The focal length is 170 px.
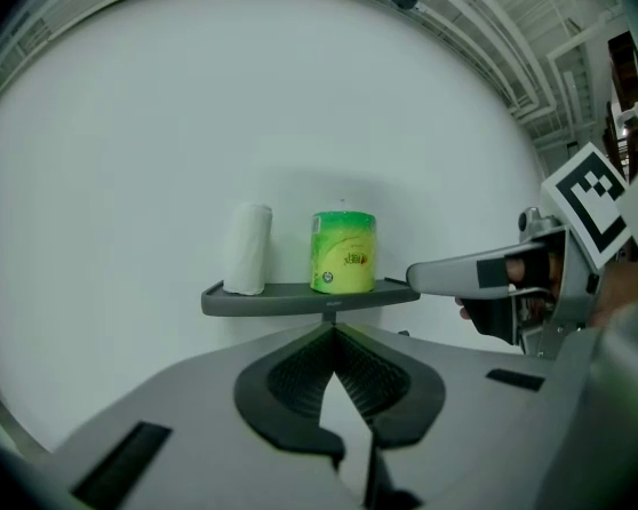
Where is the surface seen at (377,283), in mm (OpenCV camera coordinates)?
(97, 48, 275)

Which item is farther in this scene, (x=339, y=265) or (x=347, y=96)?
(x=347, y=96)

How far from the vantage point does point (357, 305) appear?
196mm

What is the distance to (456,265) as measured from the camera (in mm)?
89

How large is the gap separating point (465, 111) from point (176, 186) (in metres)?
0.94

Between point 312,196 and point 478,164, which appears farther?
point 478,164

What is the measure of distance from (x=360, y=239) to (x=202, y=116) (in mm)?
364

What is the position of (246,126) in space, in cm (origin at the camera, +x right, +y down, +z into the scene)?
(-13.6, -22.9, 25.5)

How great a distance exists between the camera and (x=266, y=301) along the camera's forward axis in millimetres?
173

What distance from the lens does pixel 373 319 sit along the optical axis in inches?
12.00

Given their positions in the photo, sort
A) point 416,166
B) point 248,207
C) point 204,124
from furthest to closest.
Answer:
point 416,166
point 204,124
point 248,207

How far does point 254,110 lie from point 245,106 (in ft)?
0.07

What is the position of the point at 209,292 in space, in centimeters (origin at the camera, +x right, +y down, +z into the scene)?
(-12.2, 4.3, 17.8)

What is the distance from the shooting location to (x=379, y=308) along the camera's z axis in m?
0.31

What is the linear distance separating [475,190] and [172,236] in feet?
2.41

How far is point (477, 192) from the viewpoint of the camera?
15.07 inches

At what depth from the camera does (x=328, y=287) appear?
208 millimetres

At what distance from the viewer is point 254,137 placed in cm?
25.8

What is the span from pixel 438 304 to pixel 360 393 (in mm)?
364

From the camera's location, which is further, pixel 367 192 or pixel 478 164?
pixel 478 164

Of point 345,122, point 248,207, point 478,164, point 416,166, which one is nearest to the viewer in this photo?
point 248,207

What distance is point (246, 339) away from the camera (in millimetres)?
254

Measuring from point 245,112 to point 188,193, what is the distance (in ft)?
0.60
